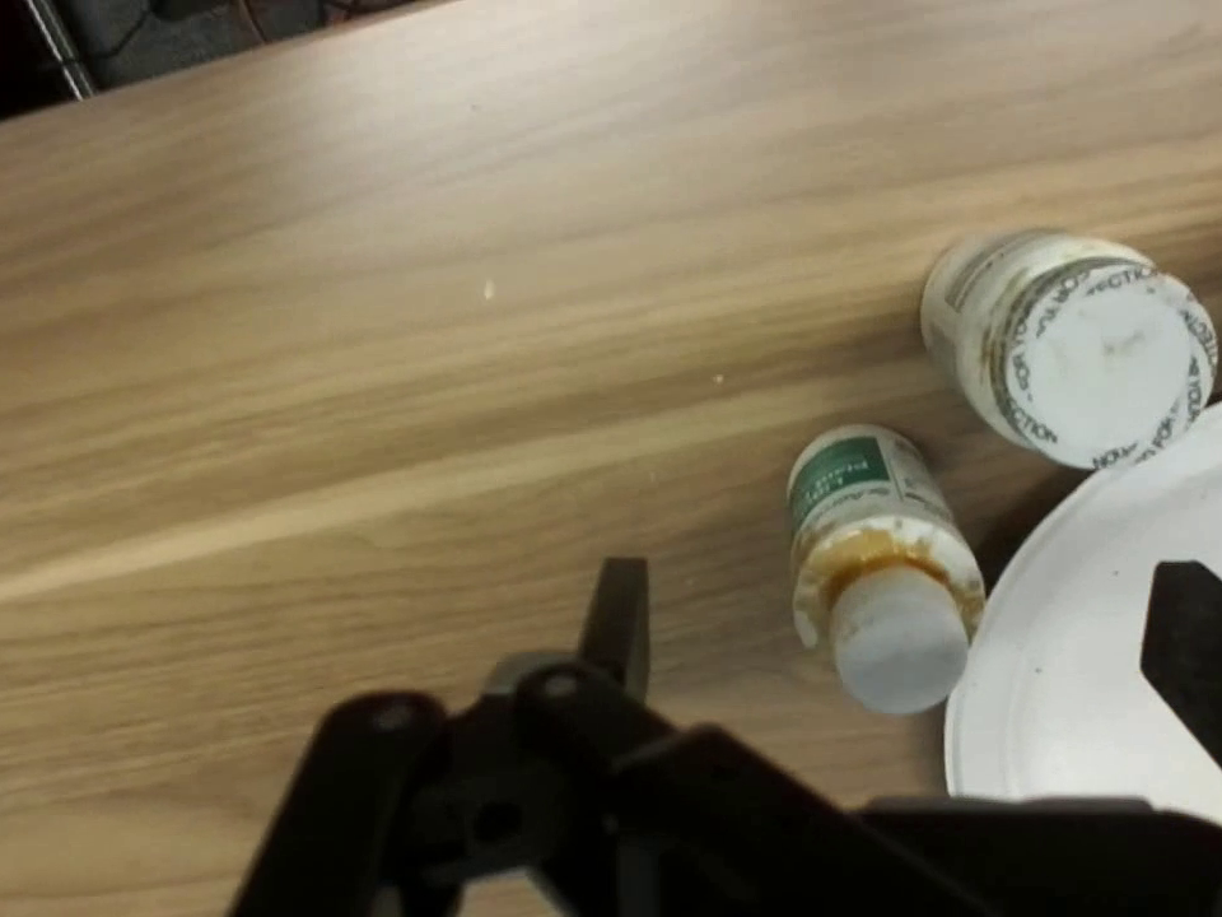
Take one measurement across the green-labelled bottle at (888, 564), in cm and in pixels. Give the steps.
Physical span ~ 4.0 cm
Edge pixels: (793, 614), (958, 528)
Span in pixels = sqrt((958 - 793)**2 + (614 - 528)**2) = 186 px
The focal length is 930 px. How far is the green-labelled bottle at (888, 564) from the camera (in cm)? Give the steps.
Distance from the camera = focal length * physical span / span in pixels = 930 * 4.0 / 186 = 20.0 cm
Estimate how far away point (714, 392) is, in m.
0.267
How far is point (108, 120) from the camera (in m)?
0.254
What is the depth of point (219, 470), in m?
0.283
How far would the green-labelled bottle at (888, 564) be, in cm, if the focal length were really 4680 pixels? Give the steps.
Distance from the camera = focal length * physical span / span in pixels = 4680 * 4.0 / 186 = 100.6 cm
